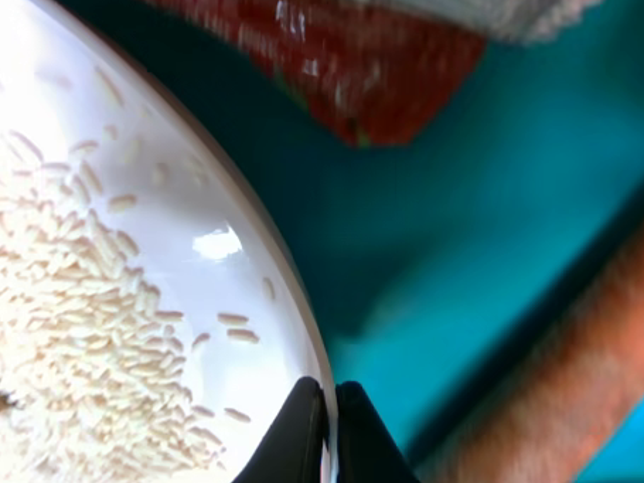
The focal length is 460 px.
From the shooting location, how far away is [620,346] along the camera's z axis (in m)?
0.08

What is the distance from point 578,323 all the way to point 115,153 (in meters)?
0.09

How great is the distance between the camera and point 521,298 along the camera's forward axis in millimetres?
97

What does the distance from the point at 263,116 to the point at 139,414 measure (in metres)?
0.07

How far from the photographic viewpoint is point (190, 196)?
0.09m

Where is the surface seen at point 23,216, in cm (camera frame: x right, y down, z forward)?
(-5.8, -0.5, 9.0)

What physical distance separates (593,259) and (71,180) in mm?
102

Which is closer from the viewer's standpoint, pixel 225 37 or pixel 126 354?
pixel 225 37

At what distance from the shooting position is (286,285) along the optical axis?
0.298 ft

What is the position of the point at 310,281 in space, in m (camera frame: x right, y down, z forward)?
(-0.002, 0.009, 0.101)

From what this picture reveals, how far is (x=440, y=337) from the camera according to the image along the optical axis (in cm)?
10.5

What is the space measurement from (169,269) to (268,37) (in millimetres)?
48

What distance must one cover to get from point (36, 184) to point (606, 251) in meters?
0.11

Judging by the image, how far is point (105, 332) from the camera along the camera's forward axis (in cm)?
9.9

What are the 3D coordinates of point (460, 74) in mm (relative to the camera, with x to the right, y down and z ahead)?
(23, -28, 76)

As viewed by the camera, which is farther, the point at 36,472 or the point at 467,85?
the point at 36,472

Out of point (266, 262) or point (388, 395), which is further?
point (388, 395)

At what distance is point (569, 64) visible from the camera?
0.07m

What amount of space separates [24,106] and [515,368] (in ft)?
0.35

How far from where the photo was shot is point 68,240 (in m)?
0.09

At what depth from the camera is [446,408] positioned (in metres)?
0.12
